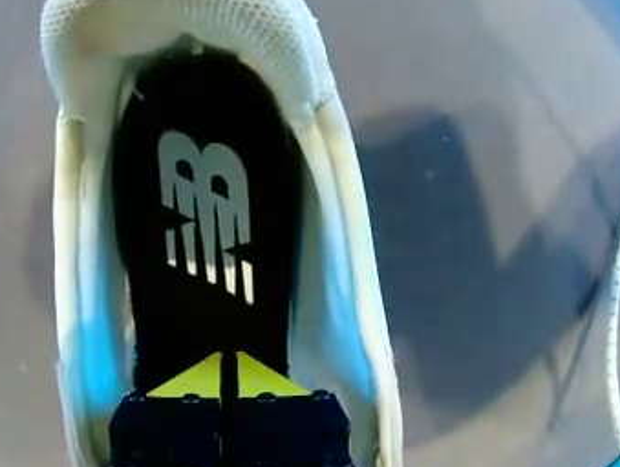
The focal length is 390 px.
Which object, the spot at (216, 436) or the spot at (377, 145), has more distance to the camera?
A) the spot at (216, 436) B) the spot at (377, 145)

B)

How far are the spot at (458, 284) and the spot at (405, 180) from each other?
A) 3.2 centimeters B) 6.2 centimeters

B)

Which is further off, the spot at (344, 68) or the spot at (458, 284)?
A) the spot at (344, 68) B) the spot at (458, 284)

B)

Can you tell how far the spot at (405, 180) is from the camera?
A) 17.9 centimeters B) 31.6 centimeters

A)

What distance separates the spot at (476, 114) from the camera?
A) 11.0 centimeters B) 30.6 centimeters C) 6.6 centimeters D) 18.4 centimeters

D)

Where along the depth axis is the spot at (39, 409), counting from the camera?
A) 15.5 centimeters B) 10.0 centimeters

A)

